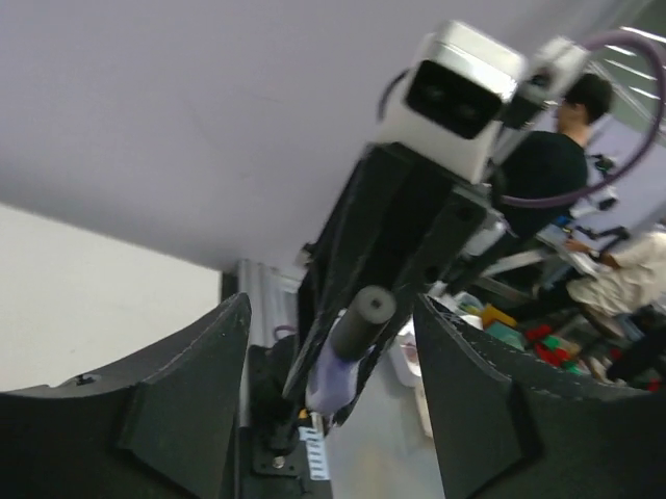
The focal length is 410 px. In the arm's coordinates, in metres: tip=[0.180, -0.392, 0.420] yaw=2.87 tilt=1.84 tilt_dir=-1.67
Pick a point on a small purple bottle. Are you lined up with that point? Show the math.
Small purple bottle: pixel (331, 384)
Spot straight below the gripper: below the picture
Gap right in the picture: about 0.021 m
Gap up in the picture: about -0.002 m
Picture right, in the arm's axes = (cos(yaw), sin(yaw)) = (cos(2.87), sin(2.87)) = (-0.963, 0.268)
Picture up, in the arm's axes = (-sin(yaw), cos(yaw)) = (-0.268, -0.963)
Move = gap right * picture right + gap up * picture up = 0.021 * (-0.963, 0.268) + (-0.002) * (-0.268, -0.963) = (-0.020, 0.008) m
New position = tip + move = (0.180, -0.392) + (-0.020, 0.008) = (0.160, -0.384) m
Length of the move = sqrt((-0.020)^2 + 0.008^2) = 0.022 m
Lined up (within 0.02 m)? 0.022 >= 0.02, so no
